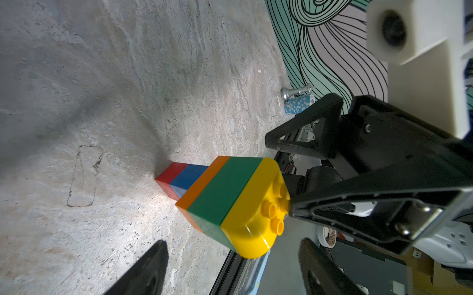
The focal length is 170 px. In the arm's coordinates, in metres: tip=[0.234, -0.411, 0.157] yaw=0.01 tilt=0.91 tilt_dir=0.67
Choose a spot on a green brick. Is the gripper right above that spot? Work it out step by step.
Green brick: at (209, 209)
Going straight down, the gripper lands at: (219, 237)
Gap right in the picture ≈ 0.005 m (measured in the arm's xy plane; from this camera angle, the point appears left of the landing spot)
Gap up in the picture ≈ 0.012 m
Picture right, in the arm's axes = (cos(yaw), sin(yaw)) = (cos(0.01), sin(0.01)) = (1.000, 0.010)
Picture up, in the arm's axes = (-sin(yaw), cos(yaw)) = (-0.010, 1.000)
Move = gap right × picture right + gap up × picture up = 0.005 × (1.000, 0.010) + 0.012 × (-0.010, 1.000) = (0.005, 0.012) m
Target = tip + move = (0.234, -0.411) + (0.005, 0.012) = (0.239, -0.399) m
Length of the move = √(0.005² + 0.012²) = 0.013 m
Lined up (within 0.02 m)? 0.013 < 0.02, so yes
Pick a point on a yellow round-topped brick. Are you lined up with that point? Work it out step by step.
Yellow round-topped brick: at (252, 225)
Going straight down, the gripper lands at: (219, 237)
Gap right in the picture ≈ 0.011 m
Gap up in the picture ≈ 0.008 m
Picture right, in the arm's axes = (cos(yaw), sin(yaw)) = (cos(0.01), sin(0.01)) = (1.000, 0.010)
Picture up, in the arm's axes = (-sin(yaw), cos(yaw)) = (-0.010, 1.000)
Move = gap right × picture right + gap up × picture up = 0.011 × (1.000, 0.010) + 0.008 × (-0.010, 1.000) = (0.011, 0.008) m
Target = tip + move = (0.234, -0.411) + (0.011, 0.008) = (0.245, -0.403) m
Length of the move = √(0.011² + 0.008²) = 0.014 m
Lined up (within 0.02 m)? 0.014 < 0.02, so yes
